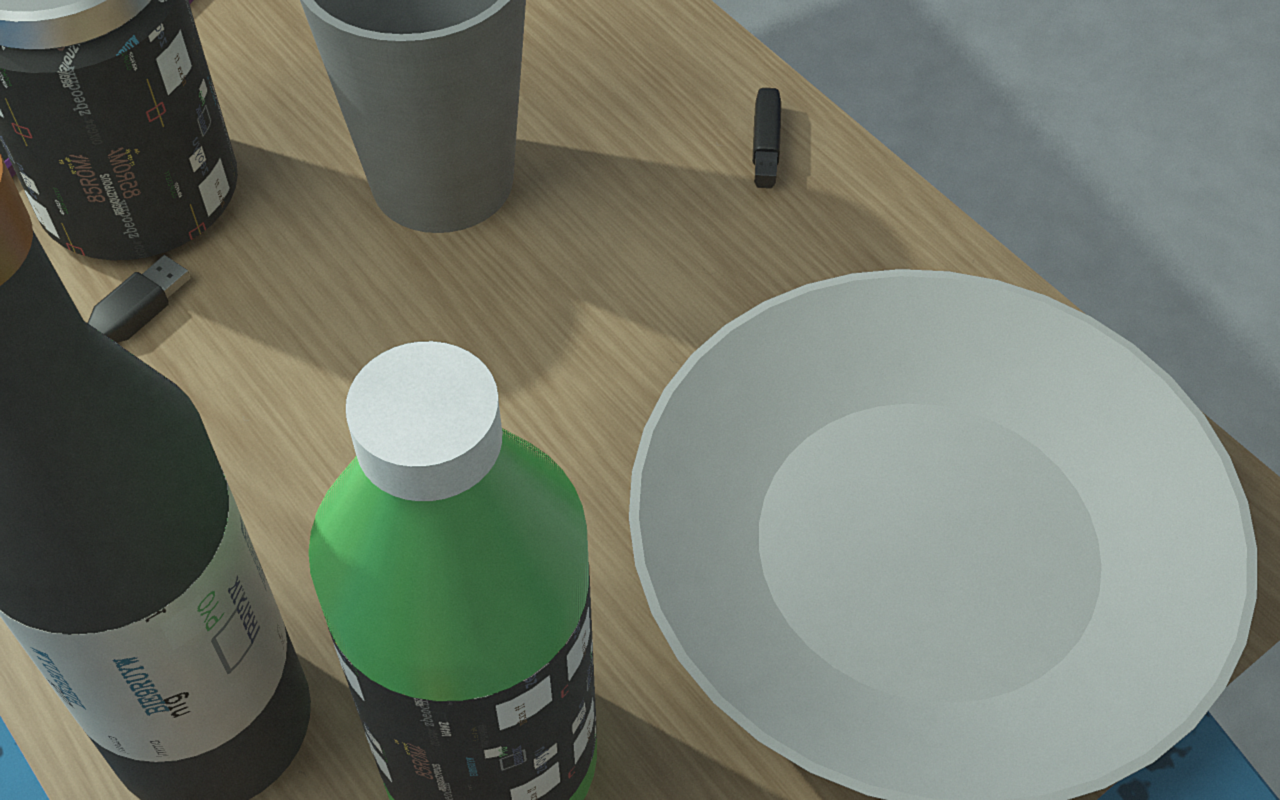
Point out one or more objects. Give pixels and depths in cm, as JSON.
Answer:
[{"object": "plug", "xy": [138, 300], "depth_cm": 53.7}]

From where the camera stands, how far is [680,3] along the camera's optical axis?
640 mm

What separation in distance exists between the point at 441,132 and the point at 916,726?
24.4 cm

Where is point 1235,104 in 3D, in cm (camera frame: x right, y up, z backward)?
(70.6, 35.0, -184.8)

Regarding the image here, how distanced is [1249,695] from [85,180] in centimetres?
121.3

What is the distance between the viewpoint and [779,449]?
0.510m

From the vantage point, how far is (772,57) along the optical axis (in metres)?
0.623

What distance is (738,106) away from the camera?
607mm

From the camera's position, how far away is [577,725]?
40.2 centimetres

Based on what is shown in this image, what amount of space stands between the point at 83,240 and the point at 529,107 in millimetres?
173

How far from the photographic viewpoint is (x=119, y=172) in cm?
51.9

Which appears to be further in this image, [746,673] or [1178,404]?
[1178,404]

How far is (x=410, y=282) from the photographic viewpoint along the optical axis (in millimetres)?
556

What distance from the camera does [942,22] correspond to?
1.927 metres

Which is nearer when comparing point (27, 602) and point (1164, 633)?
point (27, 602)

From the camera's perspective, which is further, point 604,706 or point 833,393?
point 833,393

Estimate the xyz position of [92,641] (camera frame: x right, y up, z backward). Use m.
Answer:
(-0.124, -0.055, -0.353)

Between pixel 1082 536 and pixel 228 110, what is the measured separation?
1.165 ft
